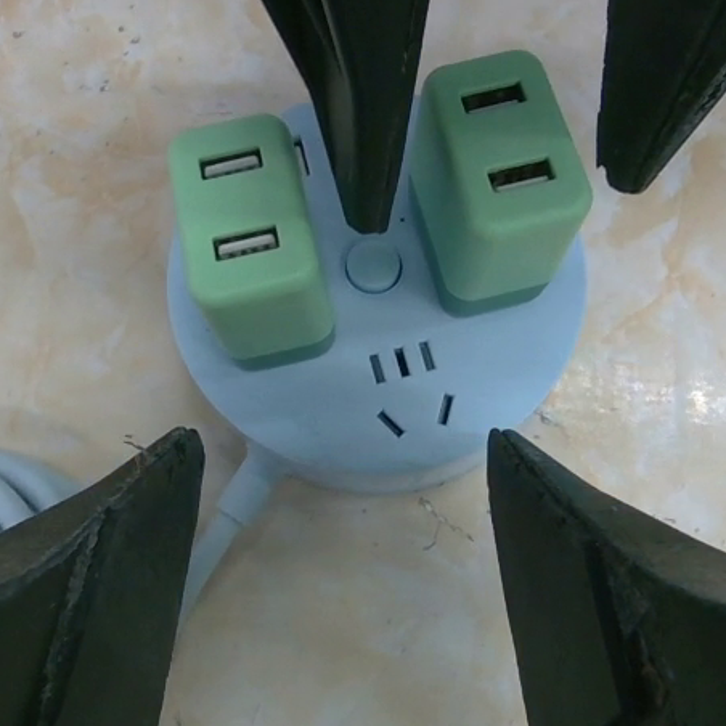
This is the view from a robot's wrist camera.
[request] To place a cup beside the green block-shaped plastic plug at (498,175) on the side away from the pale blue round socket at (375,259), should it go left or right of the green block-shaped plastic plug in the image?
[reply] right
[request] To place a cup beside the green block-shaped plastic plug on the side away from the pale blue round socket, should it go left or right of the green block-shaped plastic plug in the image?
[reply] right
